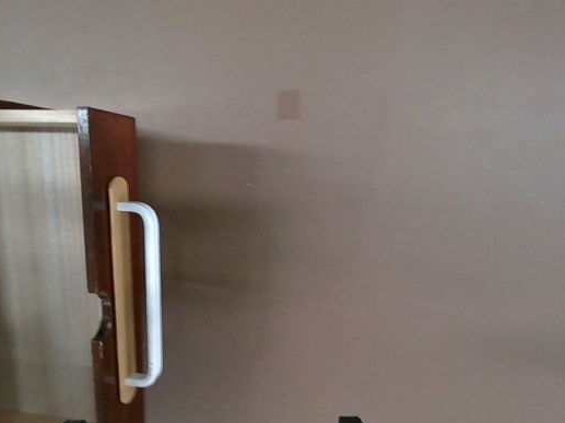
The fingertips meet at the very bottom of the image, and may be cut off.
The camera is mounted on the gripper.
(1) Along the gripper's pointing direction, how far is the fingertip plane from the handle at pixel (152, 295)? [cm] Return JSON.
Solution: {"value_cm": 20.6}
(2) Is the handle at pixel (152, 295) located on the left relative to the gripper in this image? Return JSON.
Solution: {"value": true}
